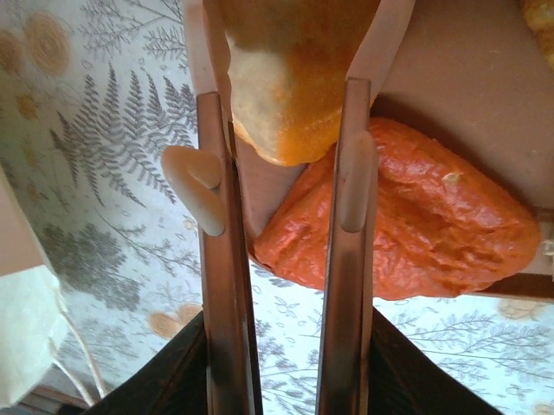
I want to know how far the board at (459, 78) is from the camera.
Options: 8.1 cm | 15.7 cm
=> 15.7 cm
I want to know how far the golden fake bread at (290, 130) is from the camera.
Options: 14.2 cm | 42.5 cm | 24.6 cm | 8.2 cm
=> 14.2 cm
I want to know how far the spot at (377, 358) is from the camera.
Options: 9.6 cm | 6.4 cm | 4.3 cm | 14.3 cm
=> 6.4 cm
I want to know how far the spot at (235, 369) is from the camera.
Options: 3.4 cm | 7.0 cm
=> 7.0 cm
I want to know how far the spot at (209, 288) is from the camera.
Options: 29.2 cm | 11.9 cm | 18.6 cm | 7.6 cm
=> 7.6 cm
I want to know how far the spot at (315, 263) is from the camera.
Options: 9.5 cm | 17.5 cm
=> 17.5 cm
